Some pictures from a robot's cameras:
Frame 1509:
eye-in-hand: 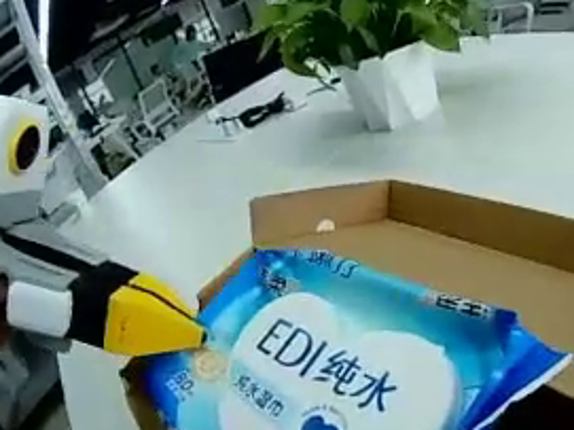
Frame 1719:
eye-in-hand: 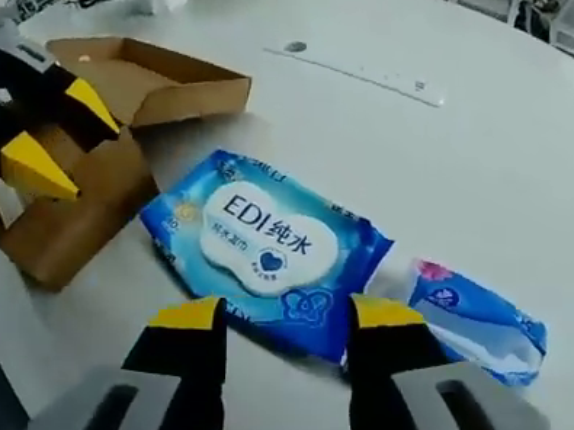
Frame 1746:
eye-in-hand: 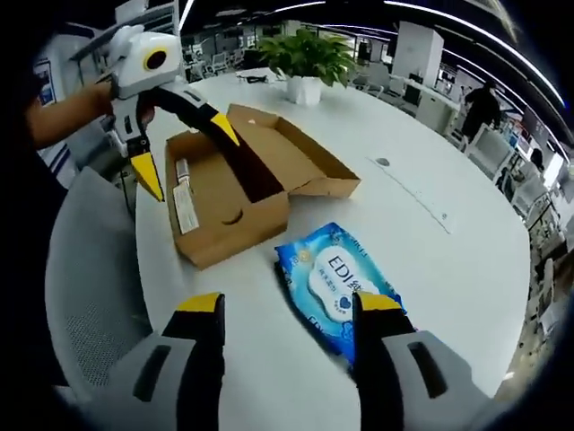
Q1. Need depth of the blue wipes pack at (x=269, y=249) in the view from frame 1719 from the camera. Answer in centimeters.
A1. About 22.2 centimeters

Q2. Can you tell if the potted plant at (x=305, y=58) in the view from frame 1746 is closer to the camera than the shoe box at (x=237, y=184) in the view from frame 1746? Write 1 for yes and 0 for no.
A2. 0

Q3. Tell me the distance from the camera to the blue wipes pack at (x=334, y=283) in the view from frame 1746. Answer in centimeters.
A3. About 22.3 centimeters

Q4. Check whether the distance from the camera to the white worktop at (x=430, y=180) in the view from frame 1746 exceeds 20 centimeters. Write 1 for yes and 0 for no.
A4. 1

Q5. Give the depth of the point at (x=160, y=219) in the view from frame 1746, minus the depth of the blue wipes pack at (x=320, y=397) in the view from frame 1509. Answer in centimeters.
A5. 16.9 centimeters

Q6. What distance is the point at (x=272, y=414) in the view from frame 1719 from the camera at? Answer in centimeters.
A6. About 18.7 centimeters

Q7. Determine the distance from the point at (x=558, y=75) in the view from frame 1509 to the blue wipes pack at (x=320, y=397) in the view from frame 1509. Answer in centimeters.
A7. About 72.1 centimeters

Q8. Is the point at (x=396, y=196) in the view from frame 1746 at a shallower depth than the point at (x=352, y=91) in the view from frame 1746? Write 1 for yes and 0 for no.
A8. 1

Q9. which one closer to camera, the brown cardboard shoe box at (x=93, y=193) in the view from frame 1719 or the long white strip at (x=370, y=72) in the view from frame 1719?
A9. The brown cardboard shoe box

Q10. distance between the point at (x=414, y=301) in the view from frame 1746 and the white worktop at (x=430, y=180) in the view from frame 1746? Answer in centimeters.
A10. About 36.1 centimeters

